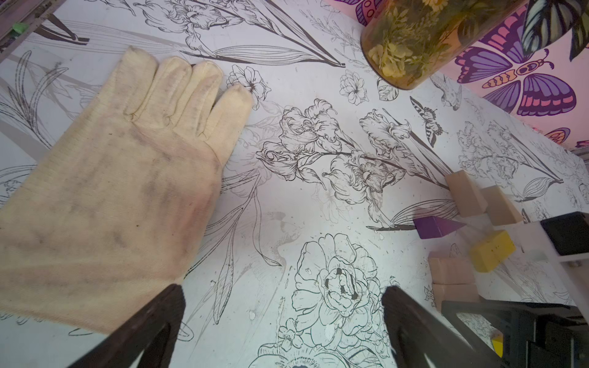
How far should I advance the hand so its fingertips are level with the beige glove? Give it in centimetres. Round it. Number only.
9
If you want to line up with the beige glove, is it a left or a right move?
left
